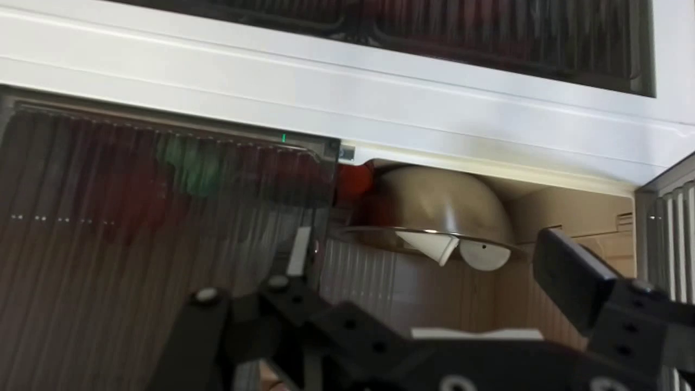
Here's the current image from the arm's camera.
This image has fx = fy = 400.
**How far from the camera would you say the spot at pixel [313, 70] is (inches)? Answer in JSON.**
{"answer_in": 9.3}

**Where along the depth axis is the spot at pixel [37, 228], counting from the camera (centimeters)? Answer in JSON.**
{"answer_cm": 21.6}

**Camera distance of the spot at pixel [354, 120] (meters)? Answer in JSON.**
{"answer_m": 0.235}

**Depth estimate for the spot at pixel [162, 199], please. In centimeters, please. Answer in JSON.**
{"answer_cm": 22.6}

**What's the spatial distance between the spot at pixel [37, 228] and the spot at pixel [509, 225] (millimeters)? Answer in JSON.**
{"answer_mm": 350}

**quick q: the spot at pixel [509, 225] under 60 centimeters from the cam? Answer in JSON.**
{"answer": true}

